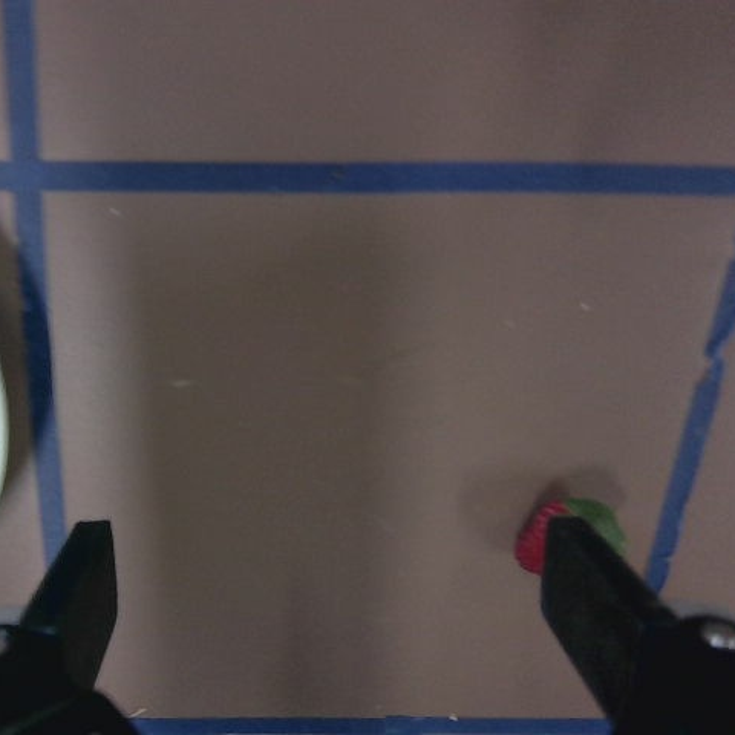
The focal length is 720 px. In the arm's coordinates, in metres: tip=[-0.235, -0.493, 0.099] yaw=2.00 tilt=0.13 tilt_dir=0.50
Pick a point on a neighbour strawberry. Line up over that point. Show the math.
Neighbour strawberry: at (530, 544)
Where the gripper would land: (311, 378)
Offset right in the image ≈ 0.080 m
Offset up in the image ≈ -0.062 m
Image right, in the arm's axes = (cos(yaw), sin(yaw)) = (cos(2.00), sin(2.00)) = (-0.416, 0.909)
Image up, in the arm's axes = (-sin(yaw), cos(yaw)) = (-0.909, -0.416)
Move = offset right * image right + offset up * image up = 0.080 * (-0.416, 0.909) + (-0.062) * (-0.909, -0.416) = (0.023, 0.099) m
Goal = tip + move = (-0.235, -0.493) + (0.023, 0.099) = (-0.212, -0.394) m
Length of the move = sqrt(0.023^2 + 0.099^2) = 0.102 m
Lined up before the move (within 0.02 m)? 0.102 >= 0.02, so no
